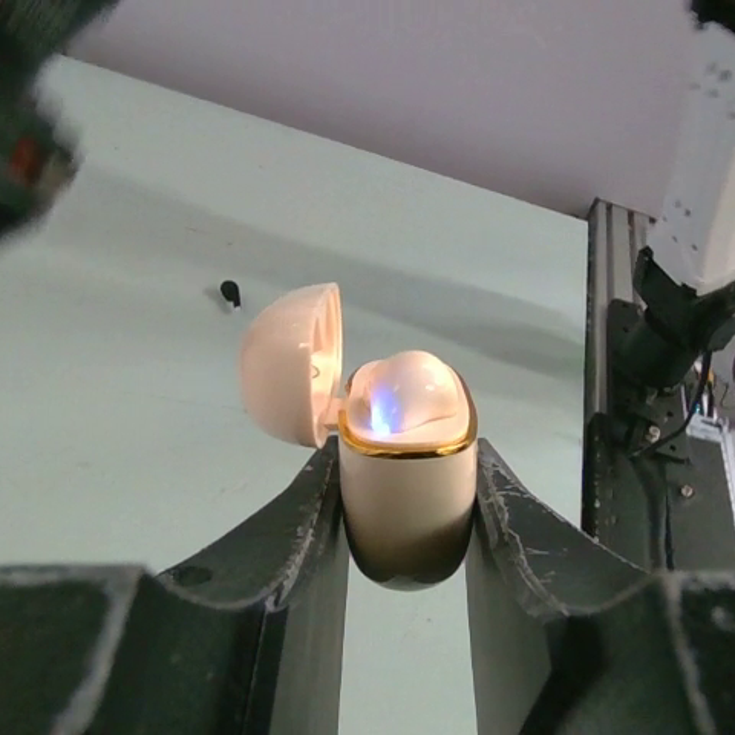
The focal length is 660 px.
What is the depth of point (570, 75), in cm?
75.1
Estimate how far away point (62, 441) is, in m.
0.441
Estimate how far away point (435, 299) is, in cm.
64.0
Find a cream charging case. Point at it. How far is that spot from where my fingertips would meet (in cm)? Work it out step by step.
Where the fingertips would meet: pixel (414, 452), depth ≈ 14.9 cm
Cream charging case: pixel (400, 414), depth ≈ 10.1 cm
Forward = object depth − fingertip depth = 10.1 − 14.9 = -4.8 cm
Right of the fingertips ≈ -0.2 cm
Down from the fingertips ≈ -1.2 cm
Total distance = √(forward² + right² + down²) = √((-4.8)² + (-0.2)² + (-1.2)²) = 5.0 cm
